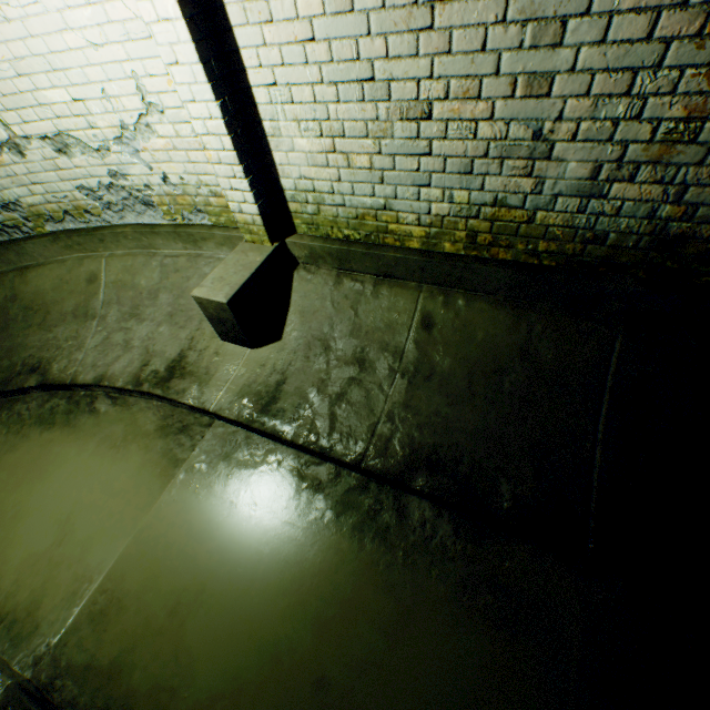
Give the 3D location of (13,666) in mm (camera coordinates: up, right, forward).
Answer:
(-1702, -1866, 1941)

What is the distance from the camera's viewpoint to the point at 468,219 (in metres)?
2.26

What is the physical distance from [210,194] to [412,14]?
79.7 inches

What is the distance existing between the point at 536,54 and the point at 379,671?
293cm

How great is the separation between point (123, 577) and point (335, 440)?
1.50 meters

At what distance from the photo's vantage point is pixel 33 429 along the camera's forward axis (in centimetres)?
297

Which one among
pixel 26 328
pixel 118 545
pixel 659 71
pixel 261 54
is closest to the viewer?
pixel 659 71

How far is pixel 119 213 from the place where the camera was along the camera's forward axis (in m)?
3.44

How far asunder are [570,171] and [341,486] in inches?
87.4

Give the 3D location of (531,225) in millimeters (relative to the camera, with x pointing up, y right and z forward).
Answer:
(776, 1063, 2133)

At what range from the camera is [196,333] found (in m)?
3.15

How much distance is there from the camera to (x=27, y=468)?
2740 mm

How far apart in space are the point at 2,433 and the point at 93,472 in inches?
44.0

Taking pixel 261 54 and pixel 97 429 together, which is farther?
pixel 97 429

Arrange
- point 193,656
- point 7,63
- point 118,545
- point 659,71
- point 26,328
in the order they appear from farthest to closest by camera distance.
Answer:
point 26,328 > point 7,63 > point 118,545 > point 193,656 > point 659,71

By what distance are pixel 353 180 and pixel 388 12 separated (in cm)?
86

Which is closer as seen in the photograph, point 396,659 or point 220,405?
point 396,659

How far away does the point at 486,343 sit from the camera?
95.5 inches

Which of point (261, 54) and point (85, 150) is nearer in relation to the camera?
point (261, 54)

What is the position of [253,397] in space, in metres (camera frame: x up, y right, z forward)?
(-0.32, -0.77, 2.68)

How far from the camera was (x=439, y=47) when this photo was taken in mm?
1670

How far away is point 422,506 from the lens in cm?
216

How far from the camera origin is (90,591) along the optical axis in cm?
212
